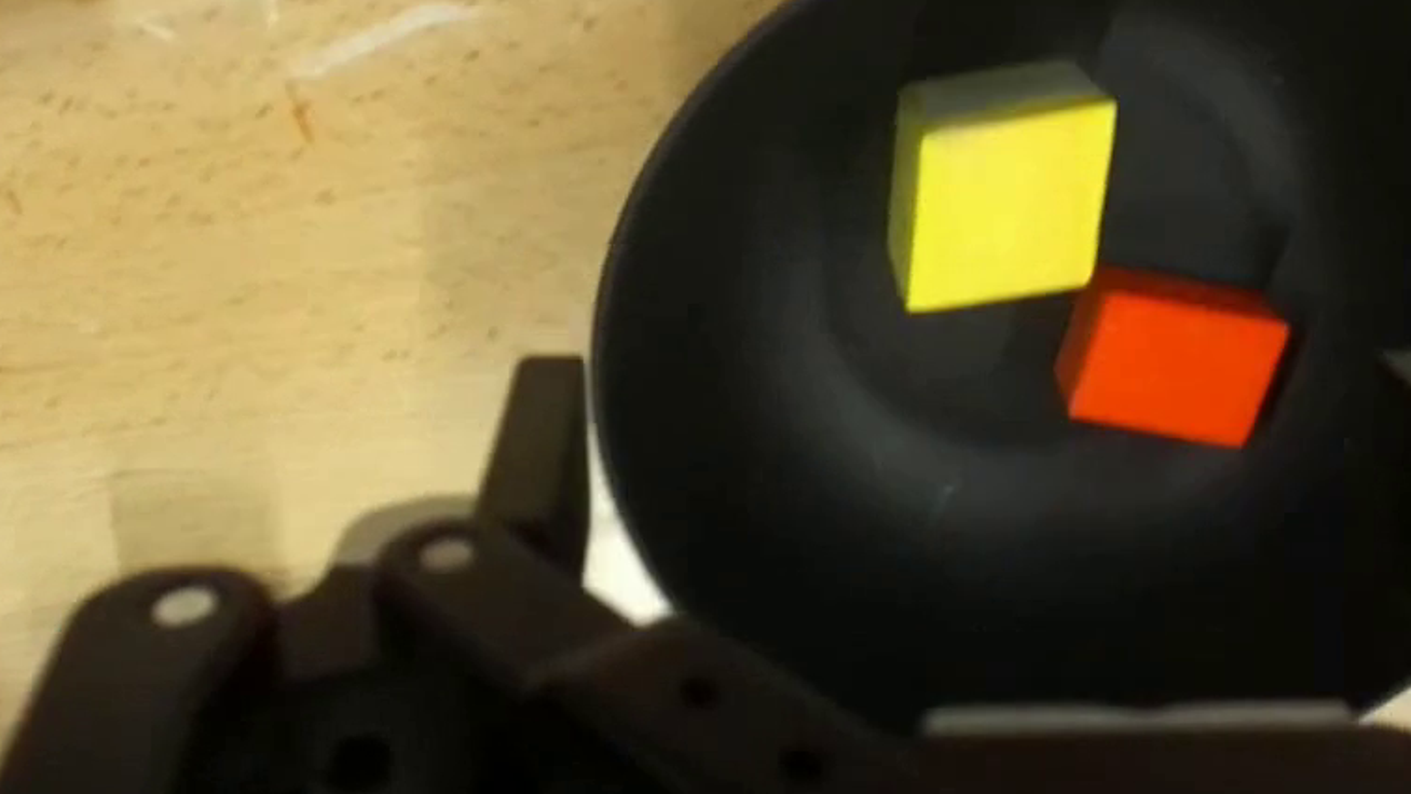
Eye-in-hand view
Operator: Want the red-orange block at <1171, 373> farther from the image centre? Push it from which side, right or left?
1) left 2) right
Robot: 1)
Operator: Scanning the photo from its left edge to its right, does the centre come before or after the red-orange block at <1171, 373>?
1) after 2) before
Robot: 2)
